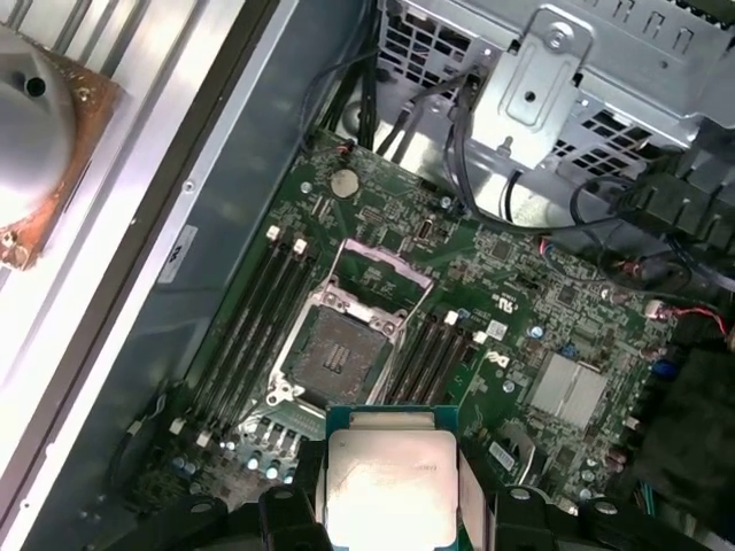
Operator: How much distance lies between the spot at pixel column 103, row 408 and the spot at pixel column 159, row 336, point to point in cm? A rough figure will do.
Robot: 4
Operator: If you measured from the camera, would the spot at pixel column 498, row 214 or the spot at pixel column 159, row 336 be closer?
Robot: spot at pixel column 159, row 336
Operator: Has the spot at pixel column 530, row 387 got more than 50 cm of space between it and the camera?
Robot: Nope
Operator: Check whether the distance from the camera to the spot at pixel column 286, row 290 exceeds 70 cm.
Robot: Nope
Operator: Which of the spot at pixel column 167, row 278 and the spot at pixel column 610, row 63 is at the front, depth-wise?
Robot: spot at pixel column 167, row 278
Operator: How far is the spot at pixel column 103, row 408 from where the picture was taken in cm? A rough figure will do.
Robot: 22
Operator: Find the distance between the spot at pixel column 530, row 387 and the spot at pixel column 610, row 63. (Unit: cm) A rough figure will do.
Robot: 21
